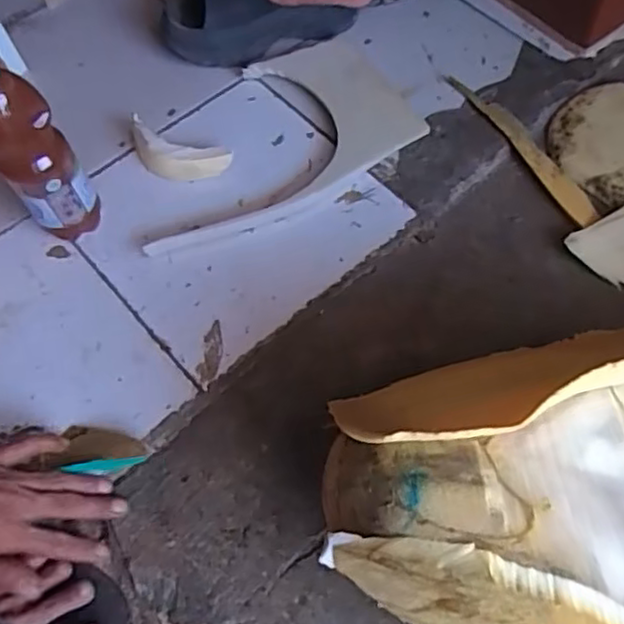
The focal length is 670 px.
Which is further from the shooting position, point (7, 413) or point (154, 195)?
point (154, 195)

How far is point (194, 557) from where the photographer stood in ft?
1.93

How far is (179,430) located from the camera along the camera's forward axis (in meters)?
0.64

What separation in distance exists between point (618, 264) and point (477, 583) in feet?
1.31

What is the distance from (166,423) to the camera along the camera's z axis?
63.4 cm

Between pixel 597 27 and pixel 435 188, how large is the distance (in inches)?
11.70

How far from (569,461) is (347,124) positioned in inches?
17.94

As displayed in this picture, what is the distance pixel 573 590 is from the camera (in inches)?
16.87

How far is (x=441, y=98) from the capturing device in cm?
79.4

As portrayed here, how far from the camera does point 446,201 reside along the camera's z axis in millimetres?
738

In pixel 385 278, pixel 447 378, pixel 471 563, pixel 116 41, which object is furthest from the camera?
pixel 116 41

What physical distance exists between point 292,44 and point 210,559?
0.60 m

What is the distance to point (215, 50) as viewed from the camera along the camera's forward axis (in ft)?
2.60

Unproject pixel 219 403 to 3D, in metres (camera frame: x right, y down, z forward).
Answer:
(-0.087, 0.086, 0.651)

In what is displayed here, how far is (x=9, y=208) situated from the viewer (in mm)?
725

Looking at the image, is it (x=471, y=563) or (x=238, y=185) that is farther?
(x=238, y=185)

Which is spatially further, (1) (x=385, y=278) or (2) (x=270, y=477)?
(1) (x=385, y=278)

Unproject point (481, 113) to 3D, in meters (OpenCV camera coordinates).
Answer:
(0.203, -0.238, 0.779)

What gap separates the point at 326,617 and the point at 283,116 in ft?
1.72

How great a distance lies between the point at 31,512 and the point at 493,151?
591mm

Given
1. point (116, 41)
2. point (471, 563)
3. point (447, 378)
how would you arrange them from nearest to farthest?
point (471, 563) → point (447, 378) → point (116, 41)

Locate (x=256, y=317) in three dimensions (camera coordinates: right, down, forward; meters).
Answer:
(-0.054, 0.004, 0.671)

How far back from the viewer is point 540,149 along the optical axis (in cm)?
76.4
